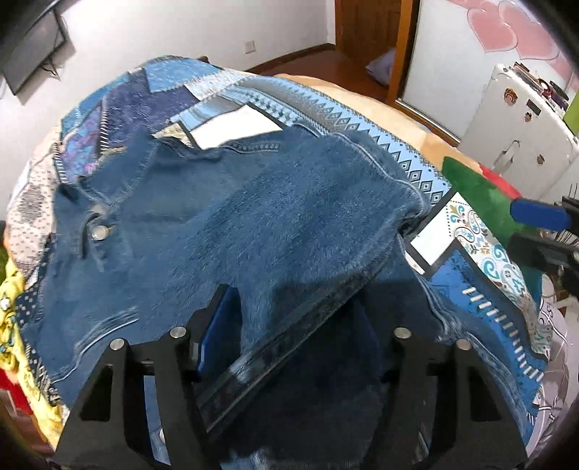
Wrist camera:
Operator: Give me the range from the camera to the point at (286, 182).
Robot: 145 mm
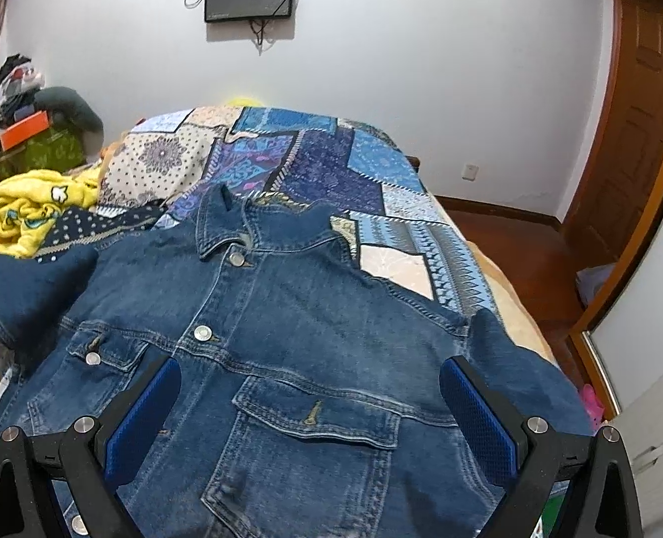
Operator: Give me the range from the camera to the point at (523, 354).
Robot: 248 mm
